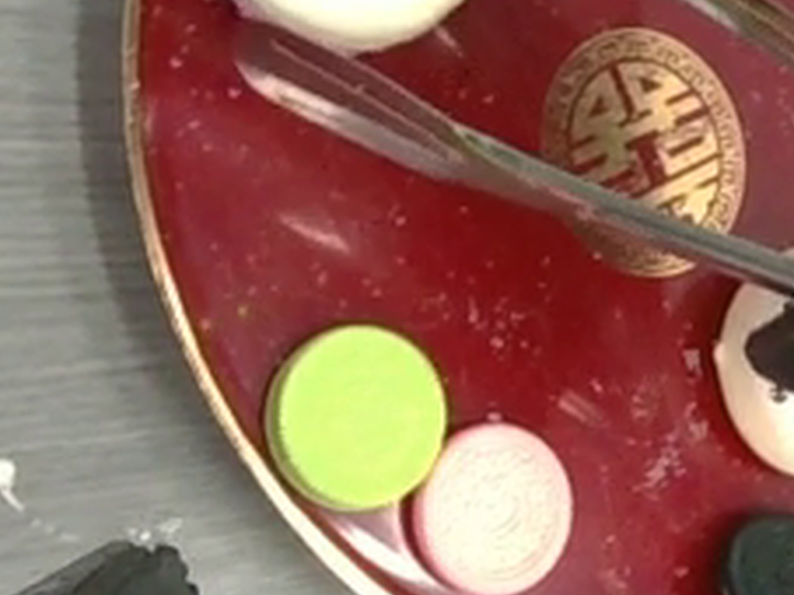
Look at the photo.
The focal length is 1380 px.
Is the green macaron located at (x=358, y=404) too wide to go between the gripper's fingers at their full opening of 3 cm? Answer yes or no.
Yes
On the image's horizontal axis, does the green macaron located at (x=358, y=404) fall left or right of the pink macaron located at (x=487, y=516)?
left
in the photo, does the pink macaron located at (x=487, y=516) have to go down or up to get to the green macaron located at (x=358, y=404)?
up
